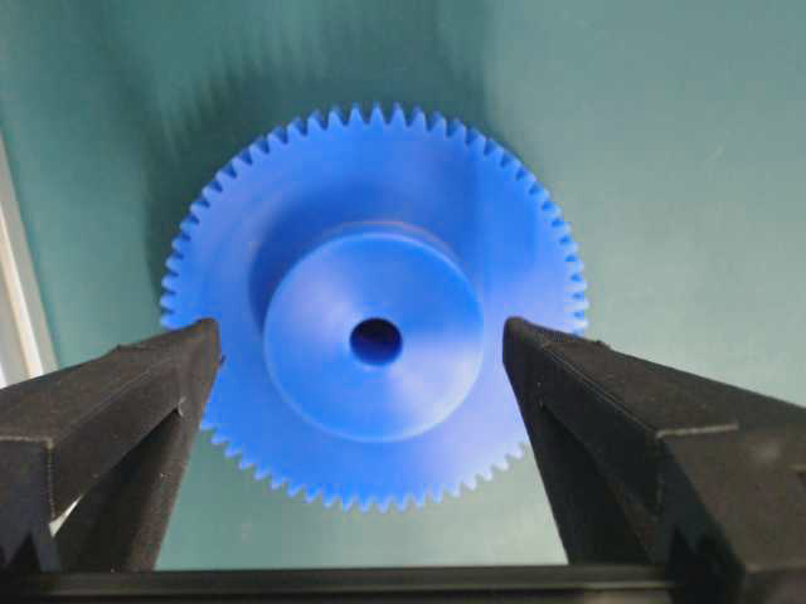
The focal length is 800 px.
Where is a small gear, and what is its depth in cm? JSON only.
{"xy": [362, 252], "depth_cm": 19.3}
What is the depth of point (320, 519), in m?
0.24
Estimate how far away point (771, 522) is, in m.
0.09
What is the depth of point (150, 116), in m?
0.20
